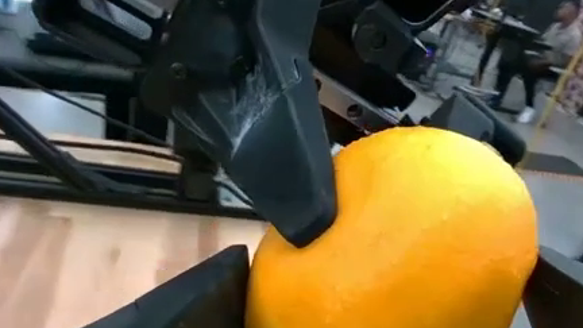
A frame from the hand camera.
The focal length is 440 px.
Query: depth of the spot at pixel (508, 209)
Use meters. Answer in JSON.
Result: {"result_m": 0.081}
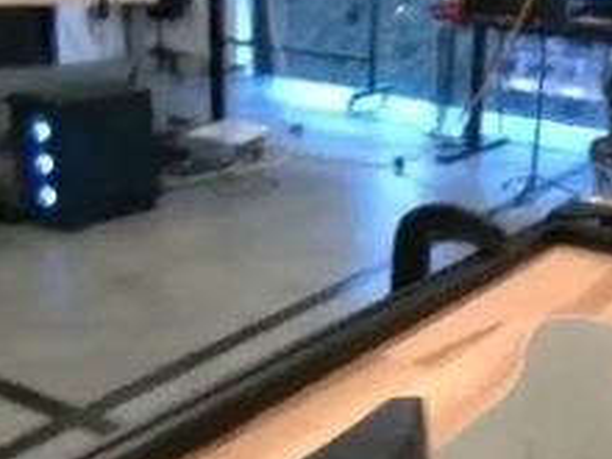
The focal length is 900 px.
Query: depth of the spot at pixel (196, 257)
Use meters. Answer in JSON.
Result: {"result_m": 3.286}
